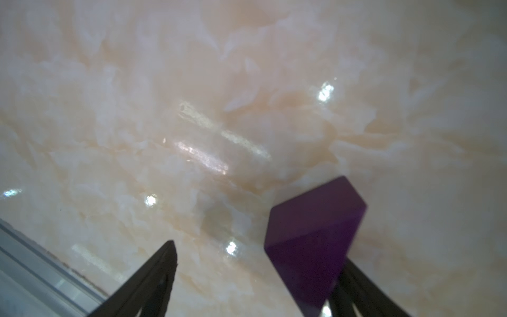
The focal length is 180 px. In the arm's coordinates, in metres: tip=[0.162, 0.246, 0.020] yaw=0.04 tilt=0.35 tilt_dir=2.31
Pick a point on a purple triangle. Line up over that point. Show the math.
Purple triangle: pixel (314, 222)
Going straight down, the gripper lands at: (253, 238)
Offset right in the picture ≈ 0.029 m
Offset up in the picture ≈ 0.029 m
Picture right, in the arm's axes = (cos(yaw), sin(yaw)) = (cos(0.04), sin(0.04)) = (0.999, 0.040)
Picture up, in the arm's axes = (-sin(yaw), cos(yaw)) = (-0.040, 0.999)
Move = offset right * picture right + offset up * picture up = 0.029 * (0.999, 0.040) + 0.029 * (-0.040, 0.999) = (0.028, 0.030) m
Goal = tip + move = (0.162, 0.246) + (0.028, 0.030) = (0.190, 0.276) m
Length of the move = sqrt(0.028^2 + 0.030^2) = 0.041 m
Already lined up (within 0.02 m)? 0.041 >= 0.02, so no
